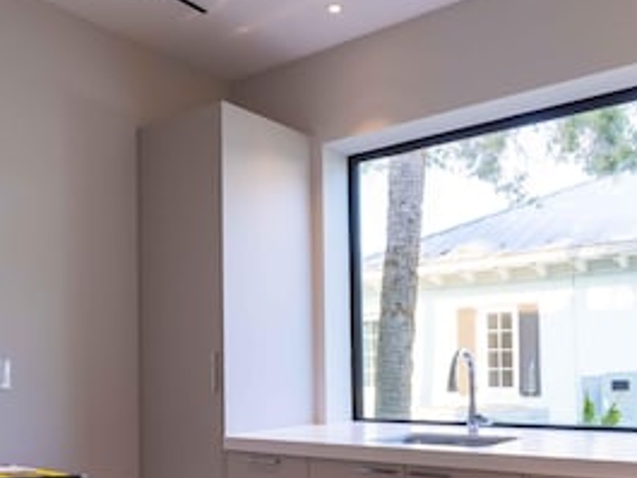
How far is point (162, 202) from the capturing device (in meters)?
3.07

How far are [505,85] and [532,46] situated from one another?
6.6 inches

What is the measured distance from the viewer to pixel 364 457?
85.8 inches

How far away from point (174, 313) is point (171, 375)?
278 mm

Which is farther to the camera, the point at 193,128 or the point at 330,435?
the point at 193,128

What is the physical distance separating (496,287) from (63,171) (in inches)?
76.1

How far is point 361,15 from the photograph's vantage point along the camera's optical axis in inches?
118

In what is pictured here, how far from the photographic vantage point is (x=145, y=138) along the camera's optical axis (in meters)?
3.20

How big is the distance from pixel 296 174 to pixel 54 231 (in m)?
1.10

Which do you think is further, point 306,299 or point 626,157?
point 306,299

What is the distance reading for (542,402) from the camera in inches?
103

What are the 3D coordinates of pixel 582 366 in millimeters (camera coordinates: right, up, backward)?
(1093, -526, -2531)

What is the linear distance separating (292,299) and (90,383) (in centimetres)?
96

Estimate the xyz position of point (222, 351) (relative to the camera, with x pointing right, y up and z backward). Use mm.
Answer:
(-395, -488, -2733)

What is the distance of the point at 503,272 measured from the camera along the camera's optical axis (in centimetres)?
286

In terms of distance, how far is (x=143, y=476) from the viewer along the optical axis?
2910mm

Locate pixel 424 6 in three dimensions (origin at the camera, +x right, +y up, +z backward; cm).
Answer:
(46, 96, -291)

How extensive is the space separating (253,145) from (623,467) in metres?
2.04

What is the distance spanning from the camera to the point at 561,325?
2.63 m

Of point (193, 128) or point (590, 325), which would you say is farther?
point (193, 128)

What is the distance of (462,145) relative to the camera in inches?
122
